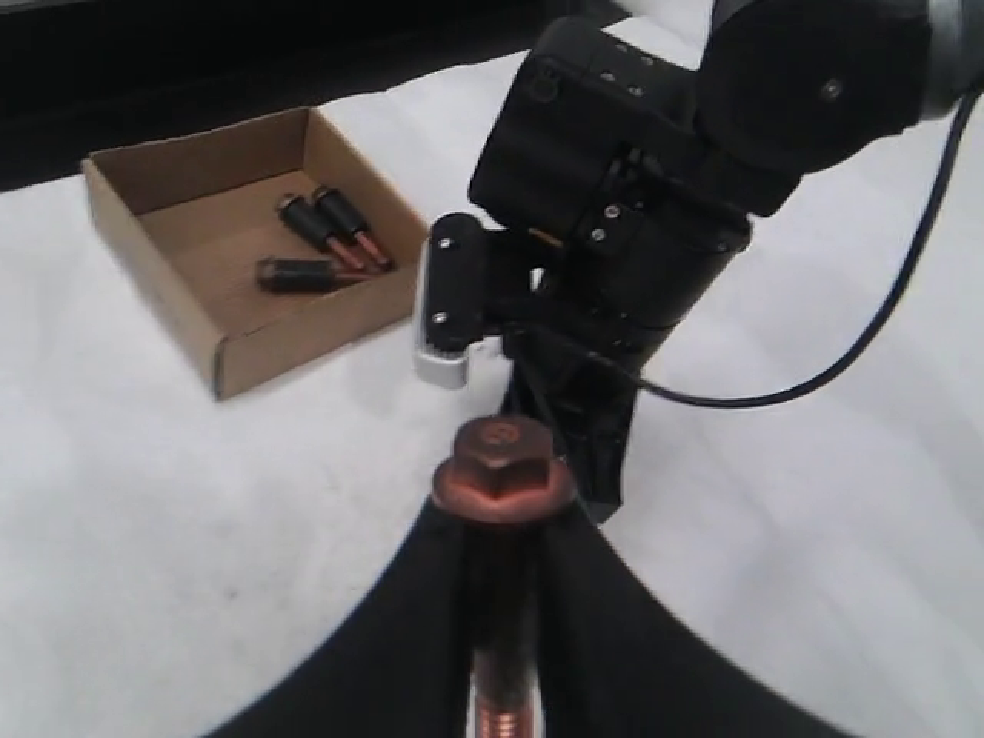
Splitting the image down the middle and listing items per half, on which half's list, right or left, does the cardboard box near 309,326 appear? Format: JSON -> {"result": "left"}
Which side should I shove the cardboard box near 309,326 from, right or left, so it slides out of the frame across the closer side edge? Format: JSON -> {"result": "right"}
